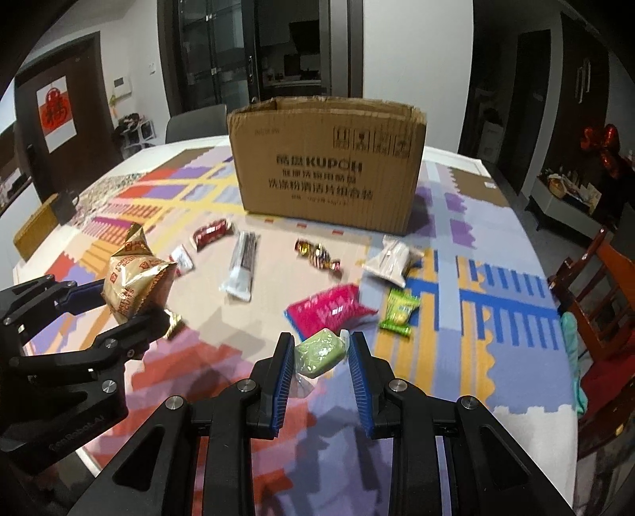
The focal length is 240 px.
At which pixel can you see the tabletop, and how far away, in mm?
(456, 381), 176 mm

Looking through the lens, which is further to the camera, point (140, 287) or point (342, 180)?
point (342, 180)

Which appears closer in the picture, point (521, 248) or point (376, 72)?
point (521, 248)

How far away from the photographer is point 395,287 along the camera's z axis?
0.250m

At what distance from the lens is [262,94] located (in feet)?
4.466

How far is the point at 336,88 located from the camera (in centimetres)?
125.4

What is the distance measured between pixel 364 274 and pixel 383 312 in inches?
2.04

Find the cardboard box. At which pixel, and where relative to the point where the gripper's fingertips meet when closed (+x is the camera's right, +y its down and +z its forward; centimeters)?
[326, 174], offset (0.4, -15.1, 13.9)

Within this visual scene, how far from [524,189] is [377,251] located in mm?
2759

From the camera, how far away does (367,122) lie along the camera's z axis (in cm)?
20.9

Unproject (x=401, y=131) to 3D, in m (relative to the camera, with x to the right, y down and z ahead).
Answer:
(0.079, -0.141, 0.205)

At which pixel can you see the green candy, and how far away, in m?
[319, 353], 0.115 m

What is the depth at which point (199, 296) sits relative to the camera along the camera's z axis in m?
0.248

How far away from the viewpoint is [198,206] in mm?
381

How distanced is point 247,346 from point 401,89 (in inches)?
56.35

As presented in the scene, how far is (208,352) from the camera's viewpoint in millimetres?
202

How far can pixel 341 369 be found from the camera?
19.3cm

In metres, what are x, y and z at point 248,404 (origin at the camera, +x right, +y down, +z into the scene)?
(-0.023, 0.042, 0.068)
